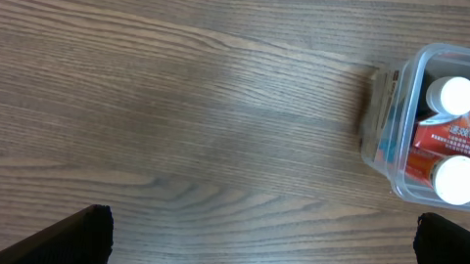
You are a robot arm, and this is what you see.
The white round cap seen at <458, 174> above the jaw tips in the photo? yes
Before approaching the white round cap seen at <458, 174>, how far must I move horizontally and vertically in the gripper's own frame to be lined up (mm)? right 135, down 62
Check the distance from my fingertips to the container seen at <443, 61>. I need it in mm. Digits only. 244
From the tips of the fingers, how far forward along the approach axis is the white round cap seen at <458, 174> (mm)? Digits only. 105
